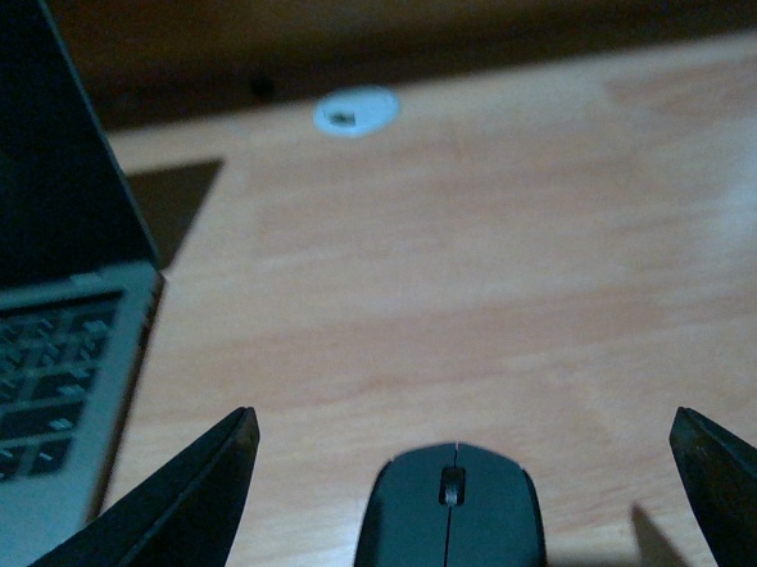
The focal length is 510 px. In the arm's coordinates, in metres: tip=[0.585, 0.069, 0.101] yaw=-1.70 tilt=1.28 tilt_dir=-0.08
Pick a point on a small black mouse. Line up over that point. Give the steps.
Small black mouse: pixel (452, 536)
Where the gripper would land: (477, 545)
Offset right in the image ≈ -0.007 m
Offset up in the image ≈ 0.003 m
Image right, in the arm's axes = (cos(yaw), sin(yaw)) = (cos(-1.70), sin(-1.70)) = (-0.129, -0.992)
Image up, in the arm's axes = (-sin(yaw), cos(yaw)) = (0.992, -0.129)
Move = offset right × image right + offset up × image up = -0.007 × (-0.129, -0.992) + 0.003 × (0.992, -0.129) = (0.004, 0.007) m
Target = tip + move = (0.585, 0.069) + (0.004, 0.007) = (0.589, 0.076) m
Length of the move = √(0.004² + 0.007²) = 0.008 m
Lined up to begin with (within 0.02 m)? 0.008 < 0.02, so yes
